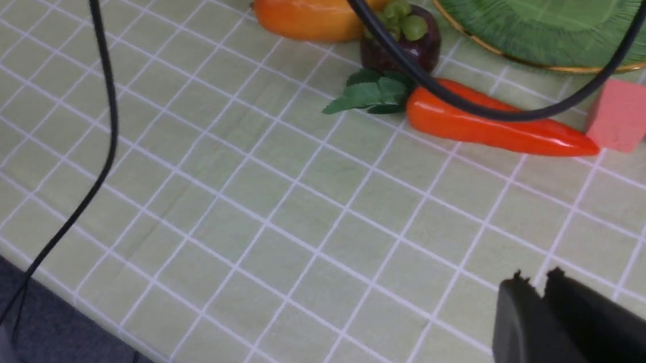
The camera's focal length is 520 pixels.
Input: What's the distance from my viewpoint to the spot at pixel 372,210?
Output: 39.8 cm
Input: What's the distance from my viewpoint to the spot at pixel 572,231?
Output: 36.6 cm
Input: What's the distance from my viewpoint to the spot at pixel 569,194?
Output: 37.9 cm
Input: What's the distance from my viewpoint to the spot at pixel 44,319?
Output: 132.9 cm
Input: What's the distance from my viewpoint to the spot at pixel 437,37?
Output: 41.1 cm
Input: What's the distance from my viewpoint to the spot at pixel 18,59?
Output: 52.9 cm
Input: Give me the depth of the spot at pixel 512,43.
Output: 44.1 cm
